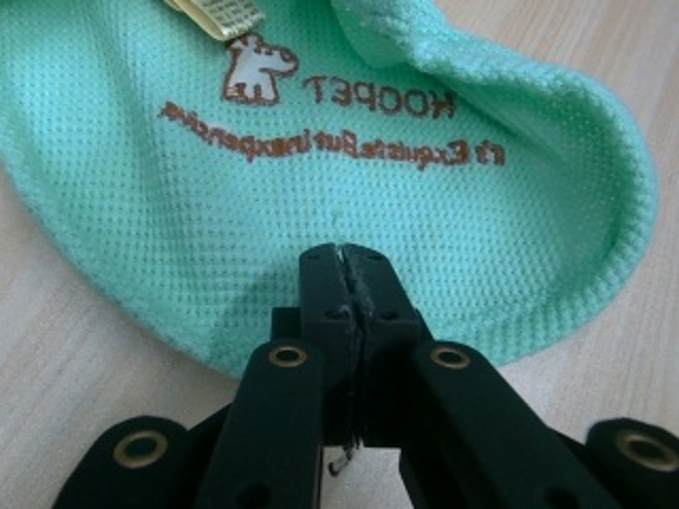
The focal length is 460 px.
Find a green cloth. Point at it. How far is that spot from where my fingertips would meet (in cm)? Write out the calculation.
Where the fingertips would meet: at (338, 285), depth ≈ 11.4 cm
Green cloth: at (385, 136), depth ≈ 12.8 cm
Ahead = object depth - fingertip depth = 12.8 - 11.4 = 1.4 cm
Right of the fingertips ≈ 1.4 cm
Down from the fingertips ≈ -4.0 cm
Total distance = sqrt(ahead^2 + right^2 + down^2) = sqrt(1.4^2 + 1.4^2 + (-4.0)^2) = 4.5 cm
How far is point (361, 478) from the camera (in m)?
0.10
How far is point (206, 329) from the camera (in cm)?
9.5
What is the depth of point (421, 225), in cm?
10.6
